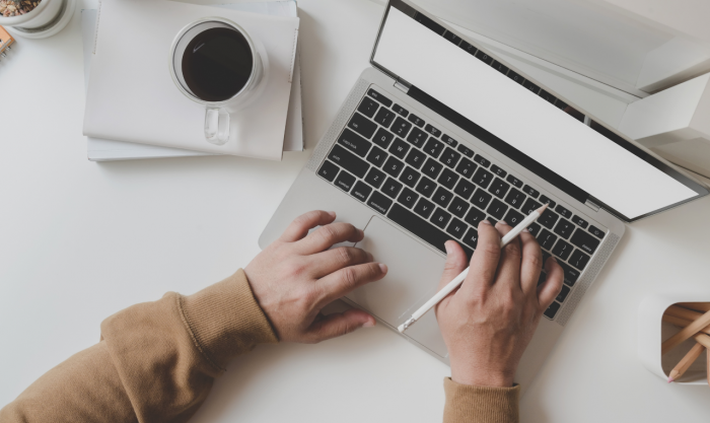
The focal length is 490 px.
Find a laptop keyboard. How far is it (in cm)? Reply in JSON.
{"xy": [447, 187], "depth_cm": 48.2}
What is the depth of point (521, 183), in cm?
48.6
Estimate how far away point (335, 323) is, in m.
0.467
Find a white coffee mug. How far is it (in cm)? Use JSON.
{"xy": [222, 106], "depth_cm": 44.7}
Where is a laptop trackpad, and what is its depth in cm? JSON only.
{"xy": [402, 282], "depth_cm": 48.0}
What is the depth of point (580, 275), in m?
0.489
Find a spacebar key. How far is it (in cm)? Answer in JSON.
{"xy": [421, 228], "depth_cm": 48.0}
